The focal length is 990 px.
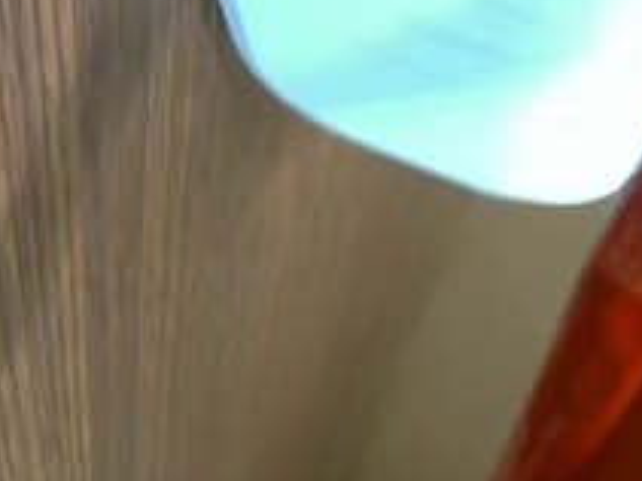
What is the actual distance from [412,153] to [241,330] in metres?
0.133

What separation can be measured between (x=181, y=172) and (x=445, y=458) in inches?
18.37

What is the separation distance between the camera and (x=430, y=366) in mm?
567

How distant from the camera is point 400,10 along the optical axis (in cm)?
12.5

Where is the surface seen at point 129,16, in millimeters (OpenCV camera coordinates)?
(-25, -30, 142)

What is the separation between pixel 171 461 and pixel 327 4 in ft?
0.634

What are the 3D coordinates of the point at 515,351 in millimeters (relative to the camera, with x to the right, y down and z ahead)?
(104, 59, 511)

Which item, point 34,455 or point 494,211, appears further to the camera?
point 494,211

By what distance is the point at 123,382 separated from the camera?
220 millimetres

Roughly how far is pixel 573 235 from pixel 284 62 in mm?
299

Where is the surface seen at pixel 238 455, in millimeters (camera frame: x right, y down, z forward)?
(-30, 82, 378)

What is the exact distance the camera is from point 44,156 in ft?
0.468

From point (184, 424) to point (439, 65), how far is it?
176 mm

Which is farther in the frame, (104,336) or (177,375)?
(177,375)

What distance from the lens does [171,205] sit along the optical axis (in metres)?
0.191

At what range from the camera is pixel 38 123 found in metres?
0.138

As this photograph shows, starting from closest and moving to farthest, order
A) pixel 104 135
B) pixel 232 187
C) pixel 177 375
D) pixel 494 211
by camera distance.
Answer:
pixel 104 135
pixel 232 187
pixel 177 375
pixel 494 211

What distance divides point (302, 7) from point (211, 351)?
145 mm

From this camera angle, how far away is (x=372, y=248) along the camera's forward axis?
15.02 inches

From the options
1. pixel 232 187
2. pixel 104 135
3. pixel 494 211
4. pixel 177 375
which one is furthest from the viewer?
pixel 494 211

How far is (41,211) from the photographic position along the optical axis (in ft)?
0.492

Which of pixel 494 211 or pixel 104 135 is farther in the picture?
pixel 494 211

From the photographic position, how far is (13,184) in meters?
0.140
